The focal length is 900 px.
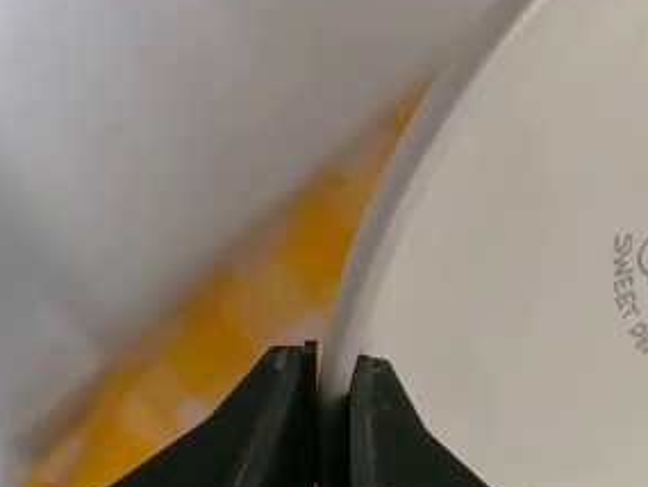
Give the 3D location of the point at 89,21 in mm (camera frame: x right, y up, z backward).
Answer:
(-68, 64, -265)

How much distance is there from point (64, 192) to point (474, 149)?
16.6 centimetres

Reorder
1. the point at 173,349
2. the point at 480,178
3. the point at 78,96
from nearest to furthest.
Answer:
1. the point at 480,178
2. the point at 78,96
3. the point at 173,349

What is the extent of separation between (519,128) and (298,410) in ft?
0.190

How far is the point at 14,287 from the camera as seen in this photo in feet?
0.898

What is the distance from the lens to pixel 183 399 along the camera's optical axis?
0.963 ft

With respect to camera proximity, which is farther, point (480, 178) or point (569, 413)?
point (569, 413)

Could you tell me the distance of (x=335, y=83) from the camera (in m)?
0.310

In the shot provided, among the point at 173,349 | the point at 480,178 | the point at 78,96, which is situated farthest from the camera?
the point at 173,349

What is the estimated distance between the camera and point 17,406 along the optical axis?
0.931 feet

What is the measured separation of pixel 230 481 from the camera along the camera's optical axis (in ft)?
0.297

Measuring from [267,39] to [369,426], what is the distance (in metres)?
0.208

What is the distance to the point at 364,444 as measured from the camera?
3.95 inches

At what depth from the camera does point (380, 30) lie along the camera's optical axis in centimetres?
31.3

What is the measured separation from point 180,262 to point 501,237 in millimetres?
163

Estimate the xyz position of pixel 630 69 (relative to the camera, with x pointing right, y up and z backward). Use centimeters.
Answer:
(5.1, 2.9, -14.8)

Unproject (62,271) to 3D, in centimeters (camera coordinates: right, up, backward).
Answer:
(-8.1, -0.9, -27.9)

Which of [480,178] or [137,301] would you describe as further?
[137,301]

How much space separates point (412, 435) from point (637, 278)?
94 millimetres

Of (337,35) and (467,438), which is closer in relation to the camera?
(467,438)

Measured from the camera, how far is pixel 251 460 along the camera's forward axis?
97mm

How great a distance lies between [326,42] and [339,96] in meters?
0.019

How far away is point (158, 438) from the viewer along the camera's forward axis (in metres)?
0.287
